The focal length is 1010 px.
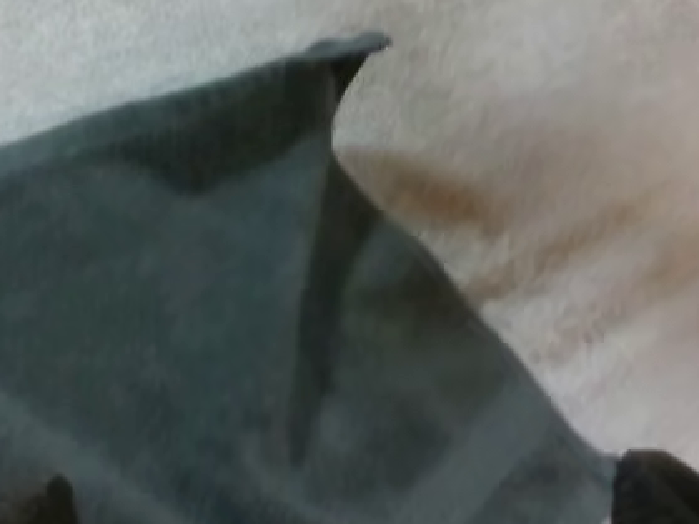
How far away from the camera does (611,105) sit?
0.56m

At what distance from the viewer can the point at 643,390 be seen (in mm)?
485

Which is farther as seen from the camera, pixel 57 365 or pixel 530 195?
pixel 530 195

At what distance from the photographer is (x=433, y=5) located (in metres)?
0.53

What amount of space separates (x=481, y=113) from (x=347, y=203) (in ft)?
0.34

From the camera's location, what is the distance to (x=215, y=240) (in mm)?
415

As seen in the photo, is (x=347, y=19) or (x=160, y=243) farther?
(x=347, y=19)

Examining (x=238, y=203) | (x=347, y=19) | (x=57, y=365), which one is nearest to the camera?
(x=57, y=365)

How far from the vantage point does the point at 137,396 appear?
37.4 centimetres

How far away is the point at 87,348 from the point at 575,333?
0.755 ft

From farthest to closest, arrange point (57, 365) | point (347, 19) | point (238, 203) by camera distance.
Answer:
point (347, 19)
point (238, 203)
point (57, 365)

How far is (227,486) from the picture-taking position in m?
0.37

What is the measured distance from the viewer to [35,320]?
372mm

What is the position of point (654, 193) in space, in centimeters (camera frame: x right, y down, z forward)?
(16.1, -3.6, 54.5)

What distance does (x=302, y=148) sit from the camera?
455 mm

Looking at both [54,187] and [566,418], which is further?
[566,418]

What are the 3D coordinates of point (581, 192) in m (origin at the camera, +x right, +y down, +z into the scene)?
(0.118, -0.035, 0.523)

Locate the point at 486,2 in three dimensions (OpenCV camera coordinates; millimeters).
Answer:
(73, -139, 550)

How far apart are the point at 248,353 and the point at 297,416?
3.1 cm

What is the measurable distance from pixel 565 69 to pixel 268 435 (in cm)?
28.0

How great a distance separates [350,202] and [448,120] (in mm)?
81

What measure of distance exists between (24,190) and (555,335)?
24.6cm

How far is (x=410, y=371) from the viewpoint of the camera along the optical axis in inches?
16.91
